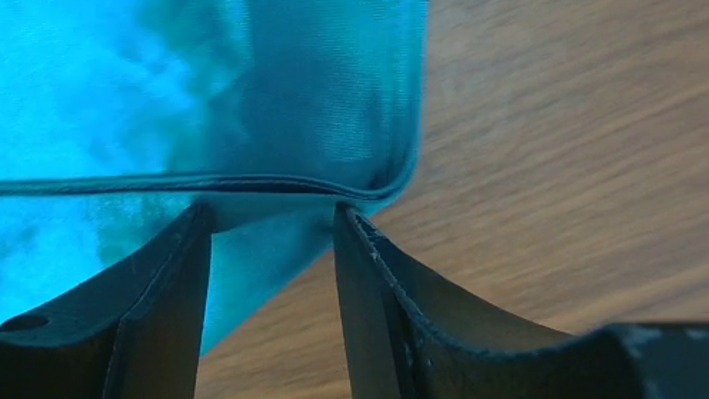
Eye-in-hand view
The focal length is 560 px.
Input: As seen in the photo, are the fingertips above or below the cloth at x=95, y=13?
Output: below
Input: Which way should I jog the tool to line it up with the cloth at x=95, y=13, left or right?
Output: left
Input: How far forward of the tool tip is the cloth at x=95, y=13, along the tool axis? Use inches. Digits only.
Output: 0.9
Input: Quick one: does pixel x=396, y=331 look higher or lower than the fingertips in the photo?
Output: lower
